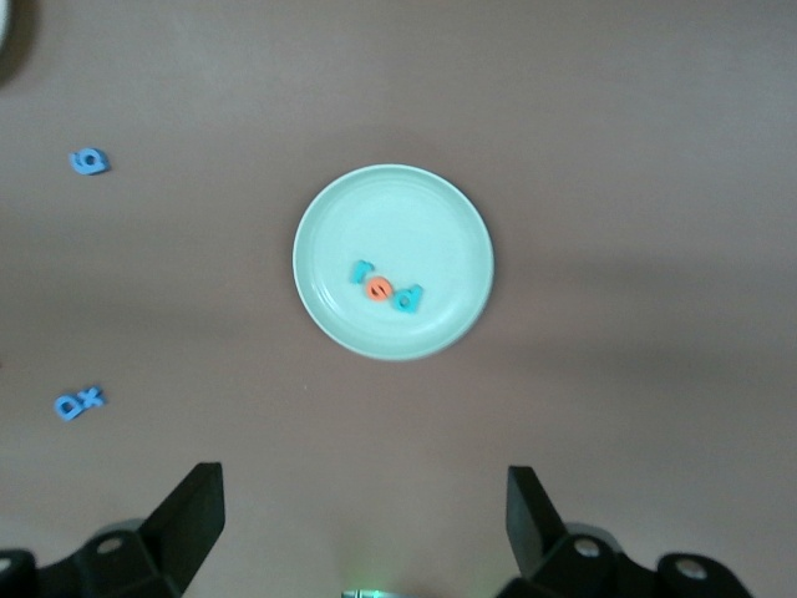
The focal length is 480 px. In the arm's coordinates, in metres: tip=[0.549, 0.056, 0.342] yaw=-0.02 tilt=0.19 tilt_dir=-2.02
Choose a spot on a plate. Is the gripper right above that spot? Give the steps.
Plate: at (394, 248)
Going straight down, the gripper lands at: (414, 262)
Offset right in the picture ≈ -0.020 m
Offset up in the picture ≈ 0.015 m
Picture right, in the arm's axes = (cos(yaw), sin(yaw)) = (cos(-0.02), sin(-0.02)) = (1.000, -0.020)
Picture up, in the arm's axes = (-sin(yaw), cos(yaw)) = (0.020, 1.000)
Move = offset right × picture right + offset up × picture up = -0.020 × (1.000, -0.020) + 0.015 × (0.020, 1.000) = (-0.020, 0.015) m
Target = tip + move = (0.549, 0.056) + (-0.020, 0.015) = (0.529, 0.071) m
Length of the move = √((-0.020)² + 0.015²) = 0.025 m
Lined up (within 0.02 m)? 0.025 ≥ 0.02, so no
